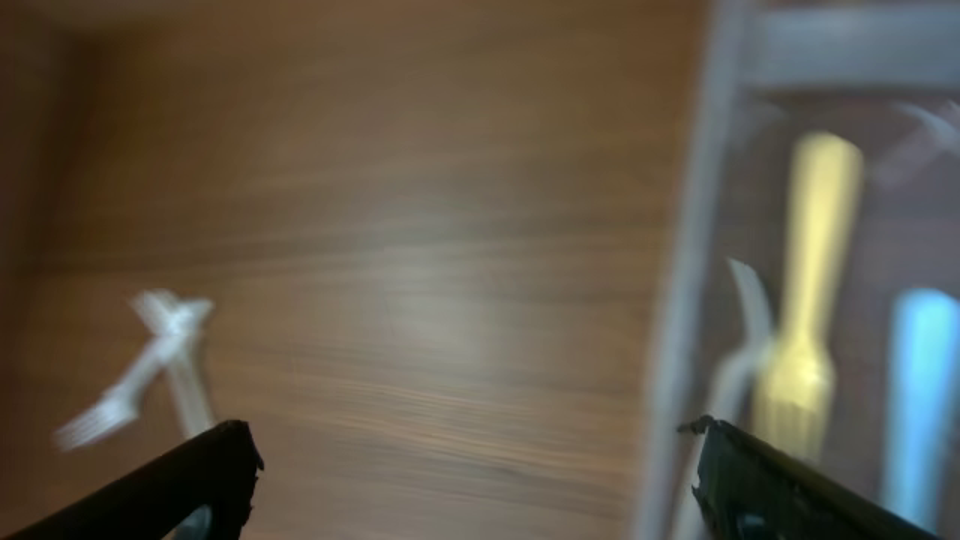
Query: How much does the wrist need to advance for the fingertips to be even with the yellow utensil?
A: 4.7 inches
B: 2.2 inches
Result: A
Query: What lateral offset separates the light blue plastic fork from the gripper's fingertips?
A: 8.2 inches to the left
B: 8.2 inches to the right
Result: B
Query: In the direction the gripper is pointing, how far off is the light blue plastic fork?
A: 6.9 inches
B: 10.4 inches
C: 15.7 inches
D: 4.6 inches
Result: D
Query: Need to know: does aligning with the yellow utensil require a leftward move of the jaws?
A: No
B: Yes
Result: A
